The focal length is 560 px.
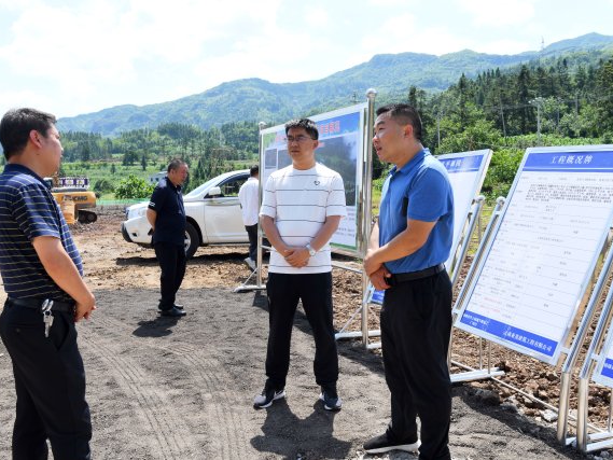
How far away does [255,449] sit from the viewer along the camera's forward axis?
3271 millimetres

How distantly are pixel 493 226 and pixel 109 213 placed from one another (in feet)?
92.1

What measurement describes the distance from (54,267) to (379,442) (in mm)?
2044

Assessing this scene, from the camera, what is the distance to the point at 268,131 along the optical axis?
302 inches

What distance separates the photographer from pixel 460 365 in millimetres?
4504

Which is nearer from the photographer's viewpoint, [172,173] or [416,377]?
[416,377]

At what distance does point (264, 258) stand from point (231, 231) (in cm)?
88

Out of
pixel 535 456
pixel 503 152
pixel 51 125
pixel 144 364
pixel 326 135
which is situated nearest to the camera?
pixel 51 125

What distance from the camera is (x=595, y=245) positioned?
3206 millimetres

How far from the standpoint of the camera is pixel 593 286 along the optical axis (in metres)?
3.25

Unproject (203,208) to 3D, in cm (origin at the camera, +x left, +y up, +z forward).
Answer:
(208, 43, 1118)

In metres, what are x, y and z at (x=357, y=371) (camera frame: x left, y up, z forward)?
(-0.42, -1.17, 4.67)

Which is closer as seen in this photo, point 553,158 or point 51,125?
point 51,125

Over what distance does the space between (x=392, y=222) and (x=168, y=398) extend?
2300 mm

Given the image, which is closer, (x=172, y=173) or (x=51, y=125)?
(x=51, y=125)

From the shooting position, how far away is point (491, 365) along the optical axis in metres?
4.65

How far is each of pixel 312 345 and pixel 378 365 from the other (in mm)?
846

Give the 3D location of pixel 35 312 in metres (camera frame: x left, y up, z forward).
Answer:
(1.10, -0.34, 2.25)

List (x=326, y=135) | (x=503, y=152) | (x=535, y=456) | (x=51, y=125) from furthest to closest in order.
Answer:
(x=503, y=152) > (x=326, y=135) > (x=535, y=456) > (x=51, y=125)

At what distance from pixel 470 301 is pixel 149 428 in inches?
92.3

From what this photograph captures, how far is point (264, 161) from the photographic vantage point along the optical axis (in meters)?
7.72

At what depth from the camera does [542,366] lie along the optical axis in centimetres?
458

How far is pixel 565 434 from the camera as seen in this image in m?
3.18
